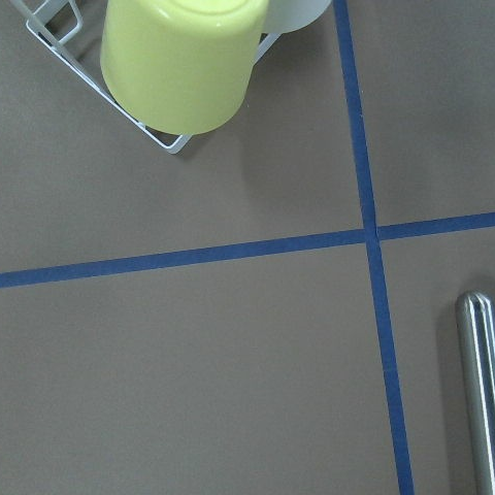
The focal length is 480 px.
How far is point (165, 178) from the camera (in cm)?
32.9
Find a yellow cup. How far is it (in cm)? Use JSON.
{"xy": [176, 61], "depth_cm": 19.7}
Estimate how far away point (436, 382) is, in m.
0.326
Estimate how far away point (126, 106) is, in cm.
24.1
